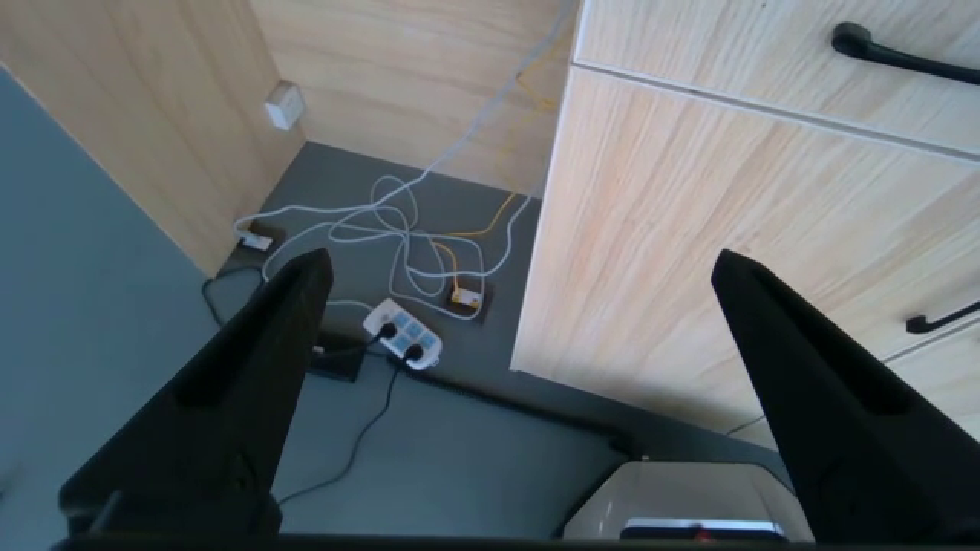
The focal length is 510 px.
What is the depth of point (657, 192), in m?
0.483
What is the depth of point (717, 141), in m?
0.418
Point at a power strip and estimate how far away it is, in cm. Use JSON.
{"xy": [408, 331], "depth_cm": 101.8}
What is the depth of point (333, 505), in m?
0.886
